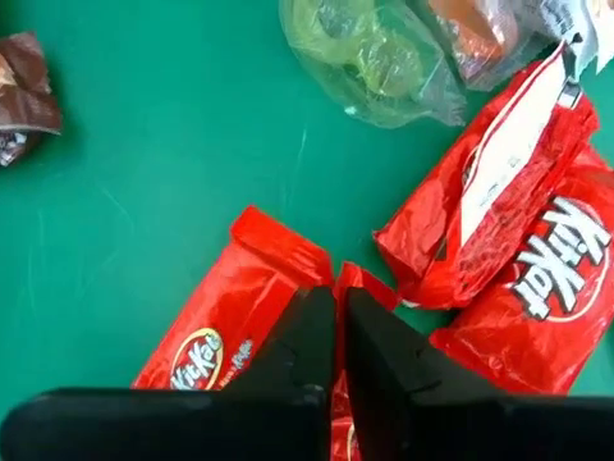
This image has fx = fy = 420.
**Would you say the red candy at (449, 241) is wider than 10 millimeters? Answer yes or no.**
Yes

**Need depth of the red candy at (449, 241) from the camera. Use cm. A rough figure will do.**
11 centimeters

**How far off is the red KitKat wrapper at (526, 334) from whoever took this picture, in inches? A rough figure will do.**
4 inches

